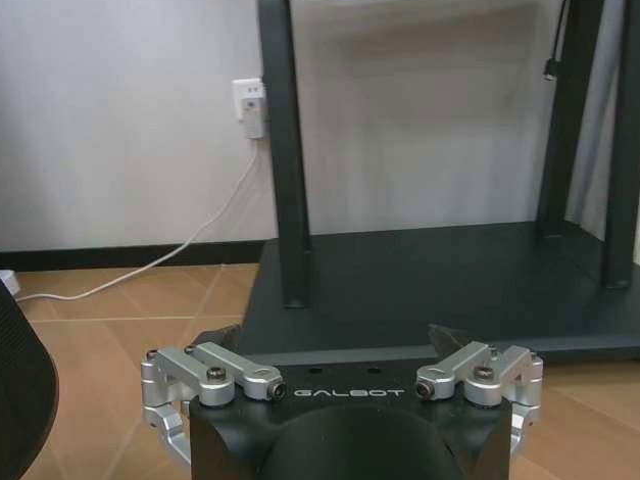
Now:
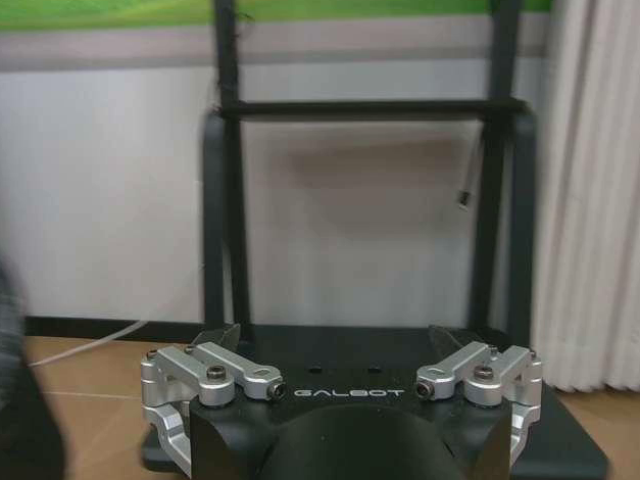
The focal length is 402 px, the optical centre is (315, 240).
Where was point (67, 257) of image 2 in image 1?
[96, 182]
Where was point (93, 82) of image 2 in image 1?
out of view
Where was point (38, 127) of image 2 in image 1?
[40, 27]
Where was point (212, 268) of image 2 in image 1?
[284, 162]
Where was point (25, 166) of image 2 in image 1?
[32, 79]
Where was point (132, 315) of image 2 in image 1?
[173, 238]
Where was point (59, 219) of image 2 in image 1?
[81, 138]
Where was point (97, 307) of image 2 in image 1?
[135, 234]
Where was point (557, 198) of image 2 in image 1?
out of view
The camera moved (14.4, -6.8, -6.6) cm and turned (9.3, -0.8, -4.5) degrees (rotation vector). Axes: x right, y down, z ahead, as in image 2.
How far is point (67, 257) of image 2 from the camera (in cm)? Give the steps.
Match in image 1: (96, 182)
Lens distortion: small
Corrected for the turn = (96, 182) rotated by (-9.3, 0.8, 4.5) degrees = (109, 231)
Disparity in x = 109 − 67 = 42 px
Pixels from centre = 109 − 315 = -206 px
Depth = (focal length × move right − pixels from centre × move ahead) ÷ disparity = (402 × 14.4 − (-206) × (-6.6)) ÷ 42 = (5788.8 − 1359.6) ÷ 42 = 4429.2 ÷ 42 = 105.5 cm
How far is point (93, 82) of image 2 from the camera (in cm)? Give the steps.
Match in image 1: out of view, so can't triangulate
Depth by eye ≈ 91.9 cm
